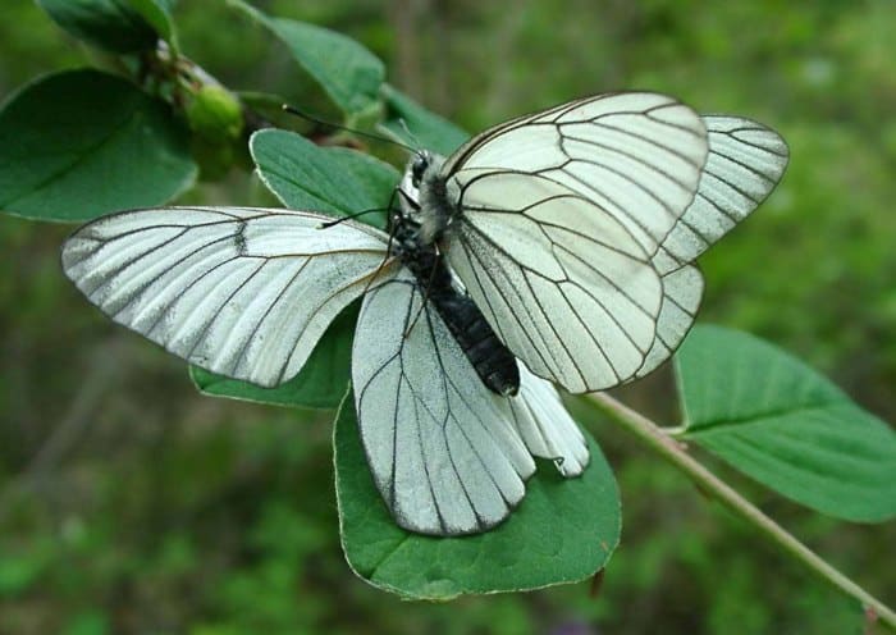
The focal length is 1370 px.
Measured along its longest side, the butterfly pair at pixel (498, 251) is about 0.065 meters.
